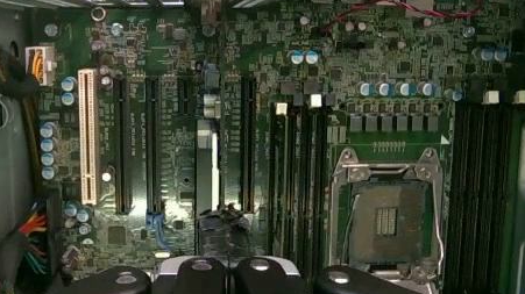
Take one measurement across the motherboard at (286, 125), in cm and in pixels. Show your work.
Actual span ≈ 27.5 cm
Edge pixels: (41, 120), (456, 130)
Span in the image = √((456 − 41)² + (130 − 120)²) = 415 px
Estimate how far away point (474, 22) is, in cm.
29.9
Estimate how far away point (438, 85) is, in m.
0.302
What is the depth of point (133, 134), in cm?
30.0
